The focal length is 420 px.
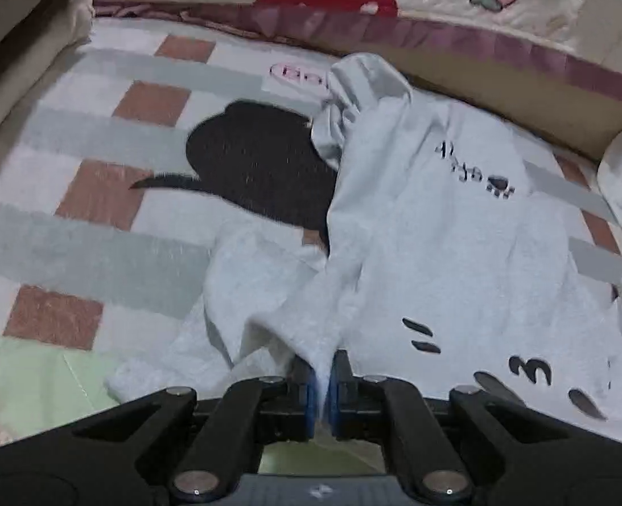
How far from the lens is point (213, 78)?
464 millimetres

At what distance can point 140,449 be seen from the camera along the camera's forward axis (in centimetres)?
6.7

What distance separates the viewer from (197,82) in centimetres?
45.1

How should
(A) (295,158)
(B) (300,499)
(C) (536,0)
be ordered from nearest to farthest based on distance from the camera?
(B) (300,499)
(A) (295,158)
(C) (536,0)

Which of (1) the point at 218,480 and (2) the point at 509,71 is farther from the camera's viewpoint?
(2) the point at 509,71

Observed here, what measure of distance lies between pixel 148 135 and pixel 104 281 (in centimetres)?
16.5

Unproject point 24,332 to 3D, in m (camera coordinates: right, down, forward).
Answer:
(-0.198, 0.053, 0.243)

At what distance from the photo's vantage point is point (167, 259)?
0.31m

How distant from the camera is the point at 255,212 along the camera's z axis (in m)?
0.36

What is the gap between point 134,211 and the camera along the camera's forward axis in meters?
0.33

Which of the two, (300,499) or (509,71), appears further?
(509,71)

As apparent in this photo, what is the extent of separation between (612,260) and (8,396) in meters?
0.69

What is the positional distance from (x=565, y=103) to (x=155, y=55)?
2.088 feet

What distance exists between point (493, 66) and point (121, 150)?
0.54 meters

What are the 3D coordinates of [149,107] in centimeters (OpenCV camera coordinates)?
(-16.7, -15.1, 40.5)

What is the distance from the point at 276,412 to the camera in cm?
9.7

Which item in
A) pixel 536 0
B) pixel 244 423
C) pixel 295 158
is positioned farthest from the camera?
pixel 536 0

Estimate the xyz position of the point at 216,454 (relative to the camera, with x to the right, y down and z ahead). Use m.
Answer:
(-0.017, 0.036, 0.069)

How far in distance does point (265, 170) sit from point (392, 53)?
32.8 cm

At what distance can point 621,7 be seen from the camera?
1.457 feet

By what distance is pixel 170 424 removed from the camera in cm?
8.0

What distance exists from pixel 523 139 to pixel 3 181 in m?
0.70

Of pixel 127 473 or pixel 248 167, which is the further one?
pixel 248 167
